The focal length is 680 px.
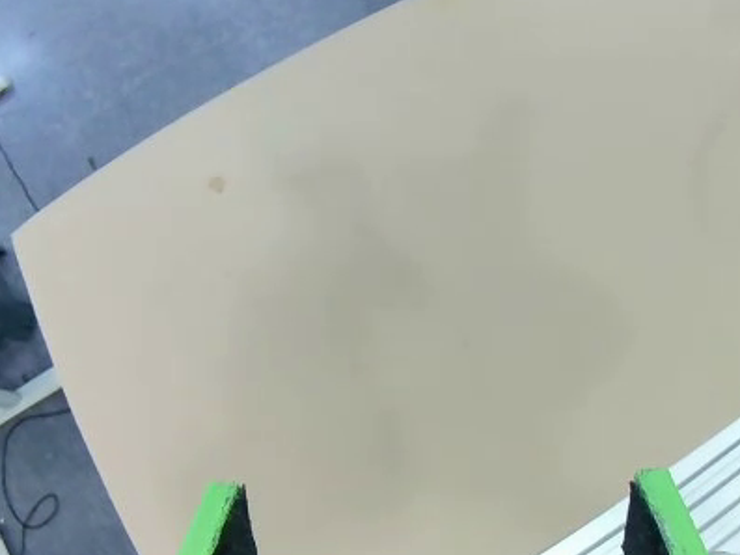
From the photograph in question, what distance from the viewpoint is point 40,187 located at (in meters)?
1.798

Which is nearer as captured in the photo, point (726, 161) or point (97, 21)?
point (726, 161)

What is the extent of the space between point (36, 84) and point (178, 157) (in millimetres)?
1499

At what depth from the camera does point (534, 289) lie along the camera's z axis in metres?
0.655

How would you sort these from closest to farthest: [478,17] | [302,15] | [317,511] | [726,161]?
[317,511] → [726,161] → [478,17] → [302,15]

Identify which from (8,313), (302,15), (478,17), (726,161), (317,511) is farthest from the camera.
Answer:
(302,15)

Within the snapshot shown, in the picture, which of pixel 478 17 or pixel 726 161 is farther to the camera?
pixel 478 17

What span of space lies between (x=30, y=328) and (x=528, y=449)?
1517mm

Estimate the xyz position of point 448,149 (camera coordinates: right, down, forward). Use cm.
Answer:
(8.2, -13.6, 70.7)

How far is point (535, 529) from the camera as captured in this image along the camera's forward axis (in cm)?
59.1

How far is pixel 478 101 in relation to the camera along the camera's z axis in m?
0.720

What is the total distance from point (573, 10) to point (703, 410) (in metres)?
0.484

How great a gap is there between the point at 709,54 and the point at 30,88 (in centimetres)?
192.2

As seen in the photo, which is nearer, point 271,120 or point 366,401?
point 366,401

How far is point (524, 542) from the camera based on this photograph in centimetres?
58.9

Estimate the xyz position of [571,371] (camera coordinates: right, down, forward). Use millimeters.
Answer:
(194, 91, 629)

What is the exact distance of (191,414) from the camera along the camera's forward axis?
2.169ft

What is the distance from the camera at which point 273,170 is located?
726 millimetres

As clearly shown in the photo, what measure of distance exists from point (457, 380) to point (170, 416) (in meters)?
0.293

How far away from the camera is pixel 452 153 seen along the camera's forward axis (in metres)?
0.706

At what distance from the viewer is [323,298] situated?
679 millimetres

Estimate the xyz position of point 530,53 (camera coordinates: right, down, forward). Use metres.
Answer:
(0.179, -0.259, 0.731)

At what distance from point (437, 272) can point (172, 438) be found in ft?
1.041
